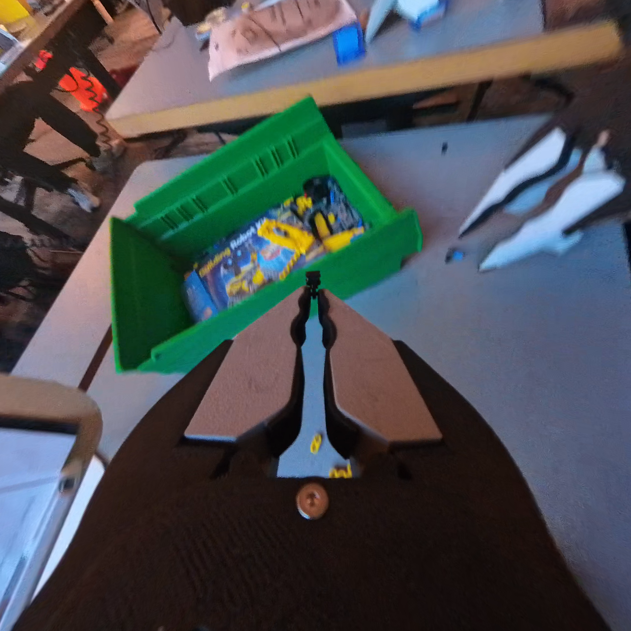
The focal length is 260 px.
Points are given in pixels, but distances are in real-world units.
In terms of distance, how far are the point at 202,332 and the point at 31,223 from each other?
194.2 cm

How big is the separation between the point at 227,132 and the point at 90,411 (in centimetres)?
48.8

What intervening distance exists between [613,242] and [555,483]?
0.226 metres

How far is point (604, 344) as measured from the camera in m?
0.223

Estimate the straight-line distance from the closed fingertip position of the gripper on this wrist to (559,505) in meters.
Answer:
0.241

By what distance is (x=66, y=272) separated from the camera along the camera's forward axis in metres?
1.616

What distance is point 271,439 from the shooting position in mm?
69

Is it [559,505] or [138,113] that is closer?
[559,505]

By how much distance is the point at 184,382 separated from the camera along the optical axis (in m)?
0.079

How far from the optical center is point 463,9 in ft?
1.022

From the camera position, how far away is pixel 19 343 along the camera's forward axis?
1484 millimetres

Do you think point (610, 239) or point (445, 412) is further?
point (610, 239)

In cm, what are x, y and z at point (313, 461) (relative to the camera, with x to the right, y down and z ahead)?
(-0.2, 13.9, 25.2)

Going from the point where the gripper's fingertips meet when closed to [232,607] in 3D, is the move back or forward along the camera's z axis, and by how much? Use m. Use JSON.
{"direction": "back", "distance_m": 0.114}

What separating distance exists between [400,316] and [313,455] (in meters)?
0.165

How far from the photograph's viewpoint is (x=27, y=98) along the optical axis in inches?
46.52

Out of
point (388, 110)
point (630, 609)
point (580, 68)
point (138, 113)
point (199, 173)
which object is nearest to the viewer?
point (630, 609)

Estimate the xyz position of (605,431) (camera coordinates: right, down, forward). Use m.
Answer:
(0.222, 0.088, 0.203)

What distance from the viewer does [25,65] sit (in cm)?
109.9

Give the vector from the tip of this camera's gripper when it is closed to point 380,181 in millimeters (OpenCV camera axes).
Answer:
(88, -166, 205)

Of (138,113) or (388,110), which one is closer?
(388,110)

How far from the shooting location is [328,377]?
0.081 m

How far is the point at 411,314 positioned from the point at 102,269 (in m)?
0.505

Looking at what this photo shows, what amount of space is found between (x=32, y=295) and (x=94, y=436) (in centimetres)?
205.7

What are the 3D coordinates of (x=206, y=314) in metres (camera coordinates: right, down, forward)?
(-0.134, -0.001, 0.324)

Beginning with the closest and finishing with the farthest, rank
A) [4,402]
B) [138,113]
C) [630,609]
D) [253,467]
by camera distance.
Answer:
[253,467]
[630,609]
[4,402]
[138,113]

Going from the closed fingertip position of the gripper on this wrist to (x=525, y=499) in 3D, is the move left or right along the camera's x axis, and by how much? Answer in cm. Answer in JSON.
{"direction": "right", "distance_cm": 4.3}
